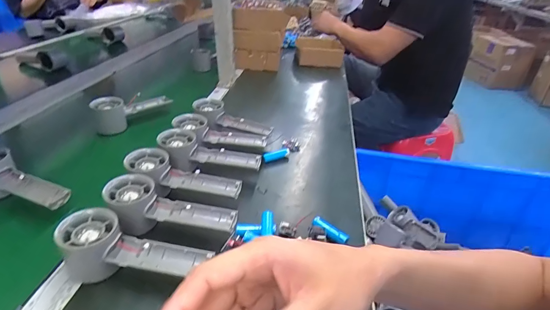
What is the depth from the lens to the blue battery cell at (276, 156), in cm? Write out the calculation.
Edges: (263, 159), (290, 151)
True span across the line of sight ≈ 4.8 cm
Span in the image = sqrt((290 - 263)^2 + (159 - 151)^2) = 28 px
Focal length ≈ 330 px
Distance = focal length * true span / span in the image = 330 * 4.8 / 28 = 56.6 cm
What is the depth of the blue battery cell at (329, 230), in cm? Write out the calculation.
Edges: (312, 220), (347, 242)
True span across the line of sight ≈ 5.3 cm
Span in the image = sqrt((347 - 312)^2 + (242 - 220)^2) = 41 px
Distance = focal length * true span / span in the image = 330 * 5.3 / 41 = 42.7 cm
